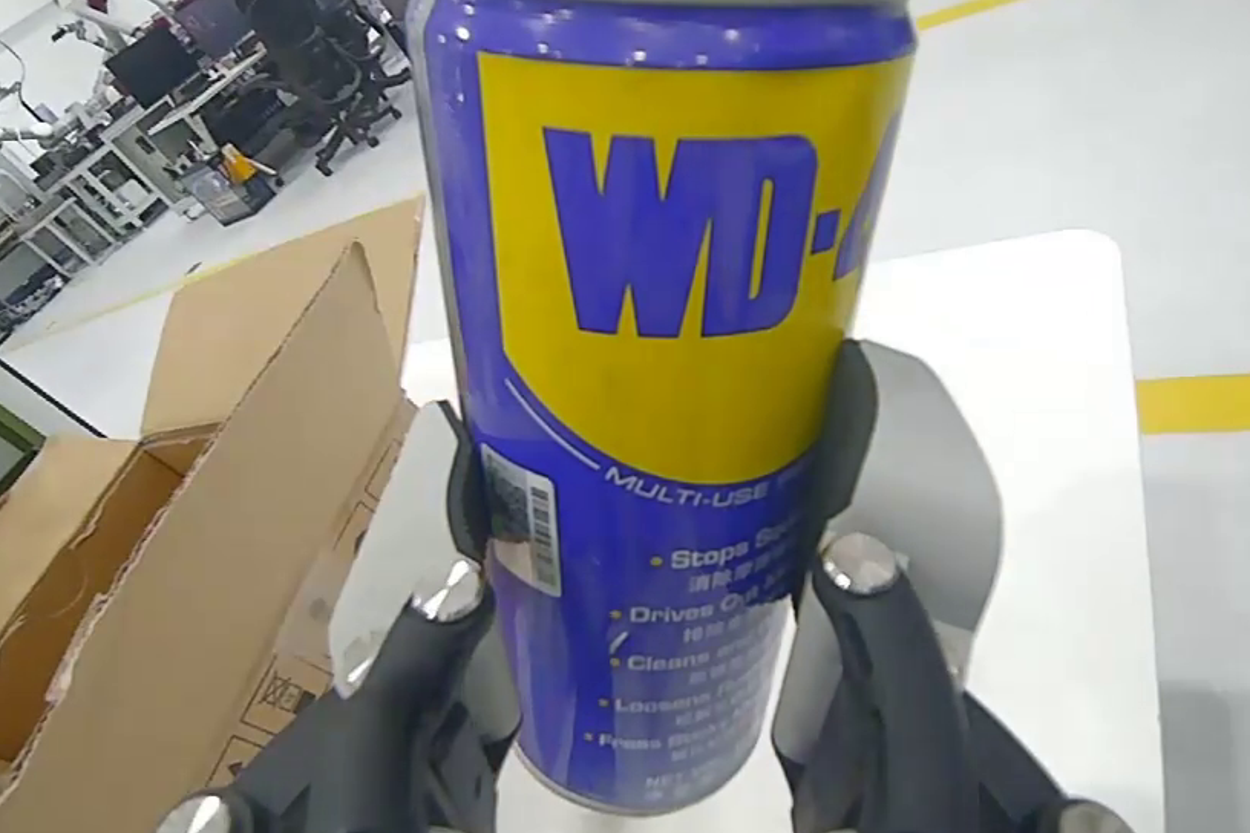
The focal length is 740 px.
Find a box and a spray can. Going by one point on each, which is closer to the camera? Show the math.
Box: pixel (126, 631), depth ≈ 21.7 cm
Spray can: pixel (665, 58), depth ≈ 6.7 cm
Comparison: 6.7 < 21.7
Answer: spray can
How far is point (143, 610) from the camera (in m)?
0.22
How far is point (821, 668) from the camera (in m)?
0.09
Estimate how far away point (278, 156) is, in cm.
431.7
